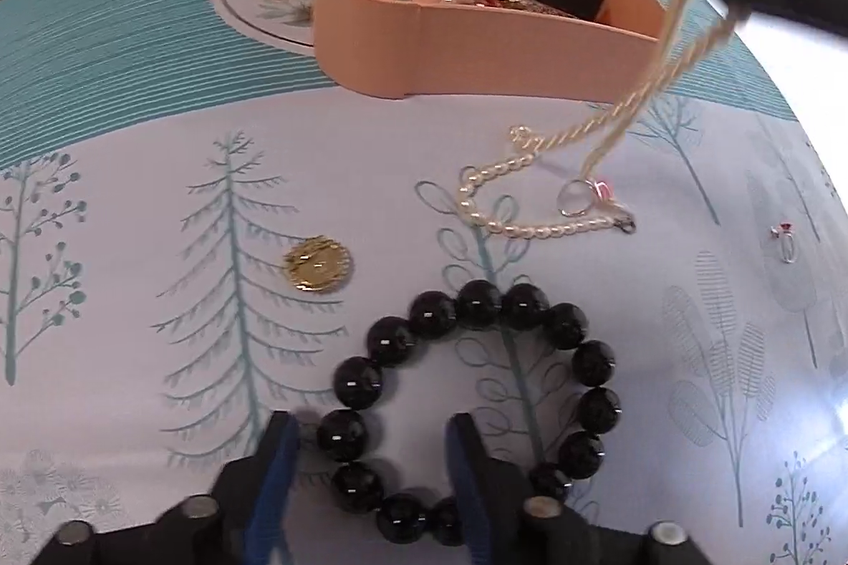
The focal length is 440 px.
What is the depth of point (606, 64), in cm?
15.5
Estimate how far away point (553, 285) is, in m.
0.148
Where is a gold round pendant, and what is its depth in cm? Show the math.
Pixel: (317, 263)
Opposite edges: (289, 281), (349, 251)
Size in pixels = √((349 - 289)² + (281 - 251)²) = 67 px
Physical size ≈ 2.2 cm
Depth = focal length · physical size / size in pixels = 440 · 2.2 / 67 = 14.4 cm
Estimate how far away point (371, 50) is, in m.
0.147
